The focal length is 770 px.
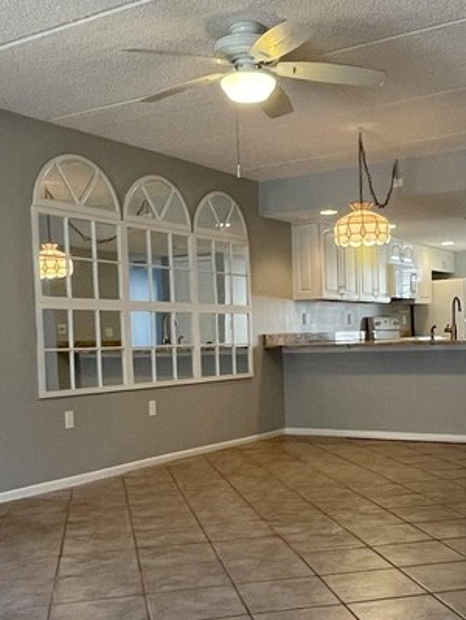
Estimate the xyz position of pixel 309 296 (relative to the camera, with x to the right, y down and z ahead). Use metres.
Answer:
(0.81, -0.14, 8.04)

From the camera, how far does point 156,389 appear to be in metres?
6.33

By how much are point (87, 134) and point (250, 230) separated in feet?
6.98

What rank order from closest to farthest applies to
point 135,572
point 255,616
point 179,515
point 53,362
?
point 255,616
point 135,572
point 179,515
point 53,362

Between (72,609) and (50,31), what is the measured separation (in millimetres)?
2701

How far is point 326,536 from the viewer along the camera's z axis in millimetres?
3757

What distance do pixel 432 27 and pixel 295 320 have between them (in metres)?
4.56

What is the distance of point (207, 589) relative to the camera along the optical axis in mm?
3008

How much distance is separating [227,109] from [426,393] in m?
3.32

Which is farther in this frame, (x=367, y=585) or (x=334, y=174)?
(x=334, y=174)

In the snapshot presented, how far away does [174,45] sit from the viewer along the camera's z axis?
13.6ft

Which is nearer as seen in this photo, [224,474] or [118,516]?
[118,516]

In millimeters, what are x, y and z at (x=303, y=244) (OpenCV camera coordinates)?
(737, -658, 8016)

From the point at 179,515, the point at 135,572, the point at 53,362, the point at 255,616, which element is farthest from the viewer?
the point at 53,362

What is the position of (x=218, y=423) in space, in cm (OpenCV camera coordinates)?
(-13, 103, 697)

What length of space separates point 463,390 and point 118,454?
3.14 m

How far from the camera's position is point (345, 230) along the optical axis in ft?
19.3

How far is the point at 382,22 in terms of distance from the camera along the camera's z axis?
3.81 m

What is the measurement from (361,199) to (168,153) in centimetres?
162

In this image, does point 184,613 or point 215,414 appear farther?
point 215,414

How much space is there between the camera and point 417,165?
666 cm

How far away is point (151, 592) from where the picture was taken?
302cm

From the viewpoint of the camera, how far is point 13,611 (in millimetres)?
2897
